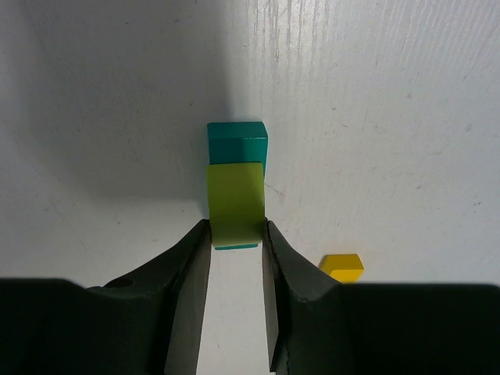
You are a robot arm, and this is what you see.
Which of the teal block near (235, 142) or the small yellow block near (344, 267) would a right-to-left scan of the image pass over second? The teal block.
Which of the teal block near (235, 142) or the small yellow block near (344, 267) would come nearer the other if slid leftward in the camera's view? The small yellow block.
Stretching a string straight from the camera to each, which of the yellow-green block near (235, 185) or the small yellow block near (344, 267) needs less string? The yellow-green block.
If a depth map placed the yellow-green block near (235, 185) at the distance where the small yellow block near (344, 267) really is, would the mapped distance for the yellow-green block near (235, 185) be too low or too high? Too high.
